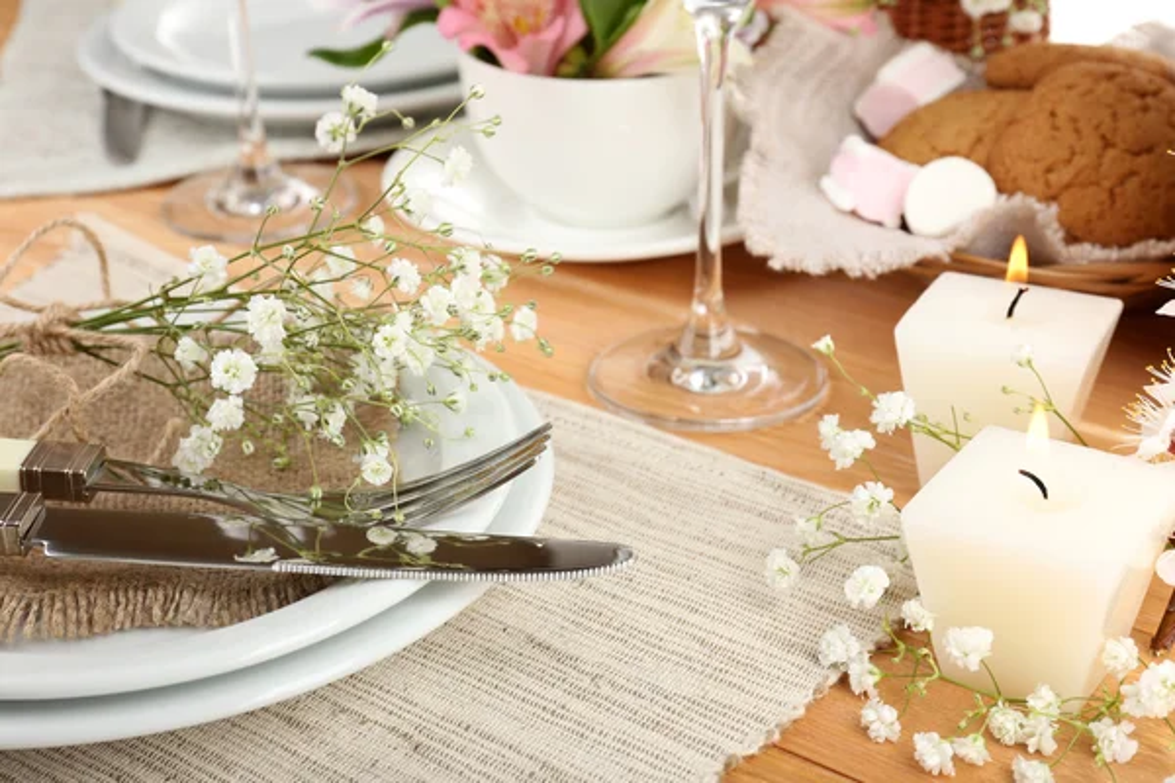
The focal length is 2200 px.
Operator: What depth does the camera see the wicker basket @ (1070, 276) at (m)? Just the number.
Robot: 0.828
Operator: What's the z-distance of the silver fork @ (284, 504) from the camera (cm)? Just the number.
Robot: 67.6
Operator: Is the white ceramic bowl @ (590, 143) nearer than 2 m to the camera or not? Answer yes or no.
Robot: yes
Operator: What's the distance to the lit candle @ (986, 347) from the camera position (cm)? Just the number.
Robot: 74.1
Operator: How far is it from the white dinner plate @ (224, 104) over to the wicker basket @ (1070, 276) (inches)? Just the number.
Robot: 17.1
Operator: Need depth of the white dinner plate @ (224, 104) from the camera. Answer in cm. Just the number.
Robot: 105.7
